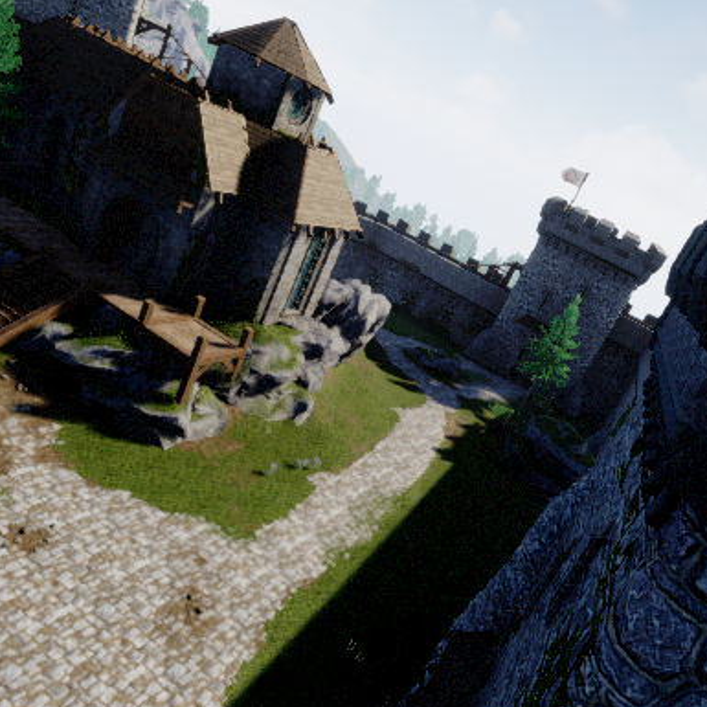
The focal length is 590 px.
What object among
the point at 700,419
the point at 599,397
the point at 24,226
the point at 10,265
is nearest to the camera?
the point at 700,419

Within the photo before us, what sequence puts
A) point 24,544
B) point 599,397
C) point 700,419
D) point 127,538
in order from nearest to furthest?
point 700,419 → point 24,544 → point 127,538 → point 599,397

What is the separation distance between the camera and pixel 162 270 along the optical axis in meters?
28.6

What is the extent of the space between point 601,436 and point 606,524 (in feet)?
137

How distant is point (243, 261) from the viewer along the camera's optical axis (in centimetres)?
3017

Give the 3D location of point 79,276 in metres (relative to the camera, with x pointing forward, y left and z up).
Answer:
(27.79, 11.90, 3.42)

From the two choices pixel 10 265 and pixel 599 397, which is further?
pixel 599 397

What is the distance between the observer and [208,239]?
29.1 metres

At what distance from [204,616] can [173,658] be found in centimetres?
173

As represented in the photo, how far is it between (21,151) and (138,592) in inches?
1091

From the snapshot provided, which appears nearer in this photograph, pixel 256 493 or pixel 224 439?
pixel 256 493

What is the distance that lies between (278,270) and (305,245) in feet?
7.06

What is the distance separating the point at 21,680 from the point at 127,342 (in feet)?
43.5

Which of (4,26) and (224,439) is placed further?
(4,26)

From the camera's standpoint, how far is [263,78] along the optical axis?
94.8 ft

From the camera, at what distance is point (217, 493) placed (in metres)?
24.5

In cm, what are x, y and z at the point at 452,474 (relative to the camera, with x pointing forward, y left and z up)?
(3398, -595, -710)

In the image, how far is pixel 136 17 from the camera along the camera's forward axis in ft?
161

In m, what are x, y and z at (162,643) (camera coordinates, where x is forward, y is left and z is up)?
(17.72, 5.33, -8.31)

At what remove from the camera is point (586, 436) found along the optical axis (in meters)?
50.7

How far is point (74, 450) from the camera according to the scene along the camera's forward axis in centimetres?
2361

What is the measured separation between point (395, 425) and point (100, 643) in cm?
2190

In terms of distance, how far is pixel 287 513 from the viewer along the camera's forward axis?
82.1ft
